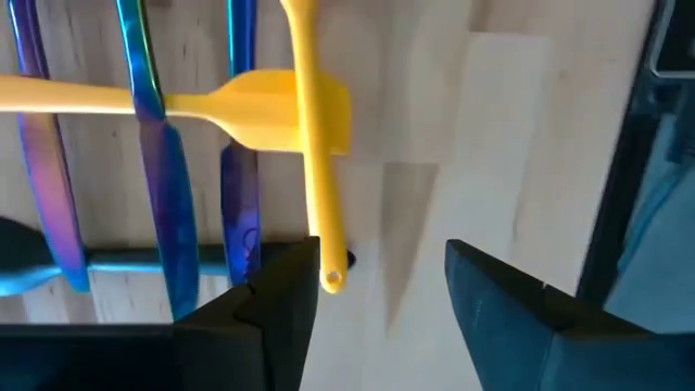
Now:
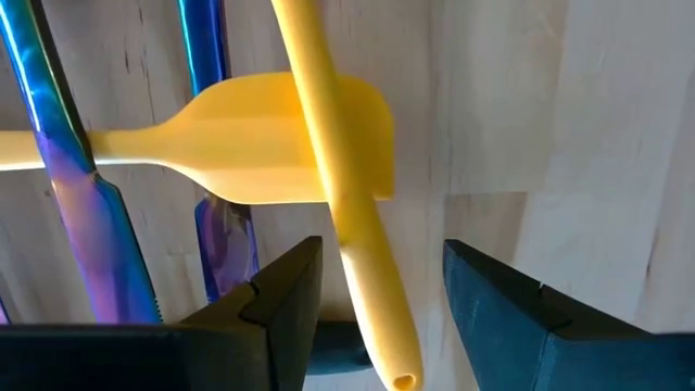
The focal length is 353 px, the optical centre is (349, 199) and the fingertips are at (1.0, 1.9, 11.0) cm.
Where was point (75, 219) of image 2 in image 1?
[149, 149]
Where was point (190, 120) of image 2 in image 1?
[229, 92]
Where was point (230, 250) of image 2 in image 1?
[242, 182]
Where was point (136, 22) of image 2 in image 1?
[194, 24]
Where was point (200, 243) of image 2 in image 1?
[222, 175]
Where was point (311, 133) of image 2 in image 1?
[302, 107]
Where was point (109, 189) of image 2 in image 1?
[173, 132]
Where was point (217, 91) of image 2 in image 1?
[248, 76]
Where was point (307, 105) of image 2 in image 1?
[302, 91]
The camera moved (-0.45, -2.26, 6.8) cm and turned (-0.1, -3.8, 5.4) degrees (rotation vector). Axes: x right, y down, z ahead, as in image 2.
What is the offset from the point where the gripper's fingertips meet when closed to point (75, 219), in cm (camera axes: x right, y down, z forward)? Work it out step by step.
Match in image 1: (149, 149)
Lens distortion: small
Corrected for the turn = (149, 149) rotated by (0.1, 3.8, -5.4) degrees = (175, 167)
Shift in x = 175 - 75 = 100 px
Pixels from centre = 175 - 349 = -174 px
Depth = (focal length * move right - pixels from centre * move ahead) / shift = (353 * (-0.45) - (-174) * 6.8) / 100 = (-158.85 - (-1183.2)) / 100 = 1024.35 / 100 = 10.2 cm
Right of the camera = (x - centre x) * depth / focal length = (75 - 349) * 10.2 / 353 = -7.9 cm
Down from the camera = (y - centre y) * depth / focal length = (219 - 199) * 10.2 / 353 = 0.6 cm
From the fingertips = (right, down, depth) - fingertips = (-7.9, 0.6, 10.2) - (1.0, 1.9, 11.0) = (-8.9, -1.3, -0.8) cm
If I closed now, would that point be between the fingertips? no
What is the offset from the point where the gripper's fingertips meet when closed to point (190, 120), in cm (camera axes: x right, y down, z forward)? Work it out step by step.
Match in image 1: (229, 92)
Lens distortion: small
Corrected for the turn = (229, 92) rotated by (0.1, 3.8, -5.4) degrees = (245, 104)
Shift in x = 245 - 190 = 55 px
Pixels from centre = 245 - 349 = -104 px
Depth = (focal length * move right - pixels from centre * move ahead) / shift = (353 * (-0.45) - (-104) * 6.8) / 55 = (-158.85 - (-707.2)) / 55 = 548.35 / 55 = 10.0 cm
Right of the camera = (x - centre x) * depth / focal length = (190 - 349) * 10.0 / 353 = -4.5 cm
Down from the camera = (y - centre y) * depth / focal length = (120 - 199) * 10.0 / 353 = -2.2 cm
From the fingertips = (right, down, depth) - fingertips = (-4.5, -2.2, 10.0) - (1.0, 1.9, 11.0) = (-5.5, -4.1, -1.0) cm
If I closed now, would that point be between the fingertips? no
